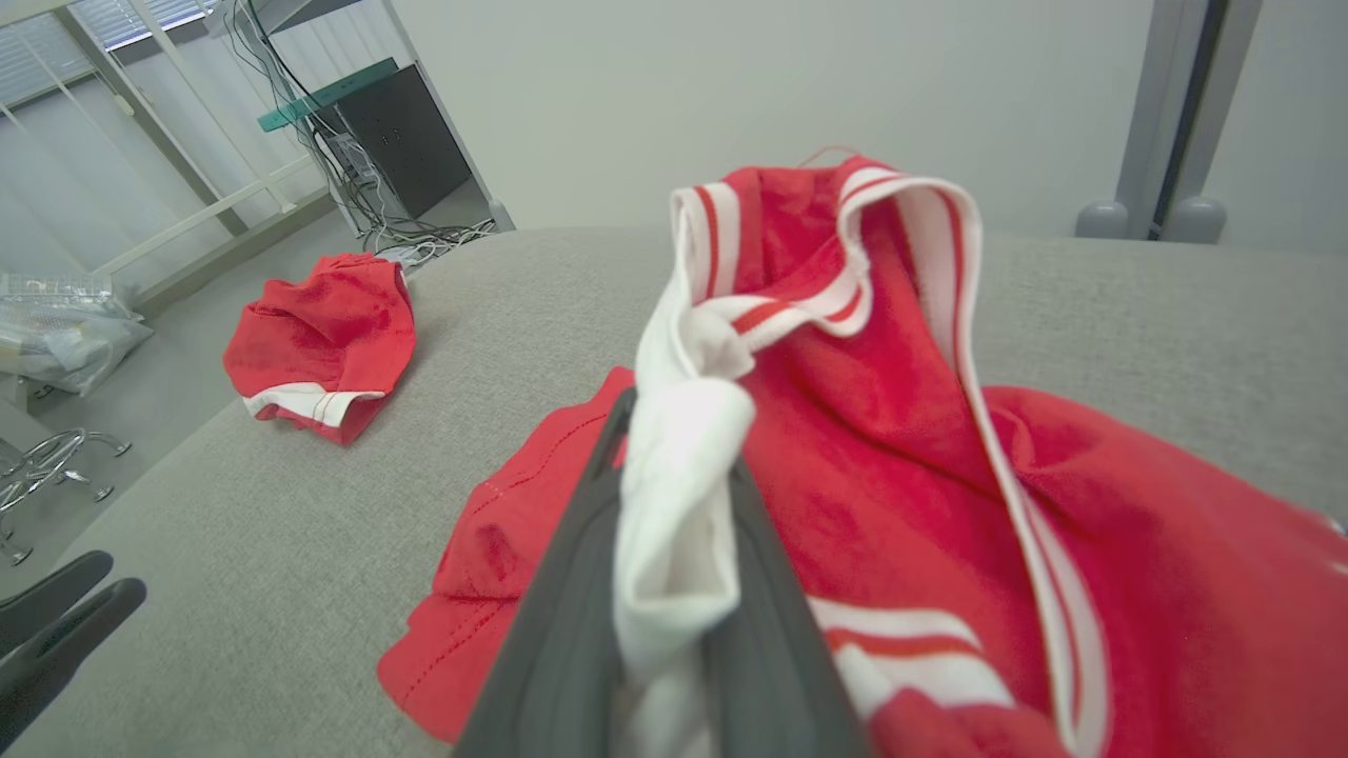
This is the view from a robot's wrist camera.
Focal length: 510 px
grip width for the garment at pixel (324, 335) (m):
0.114
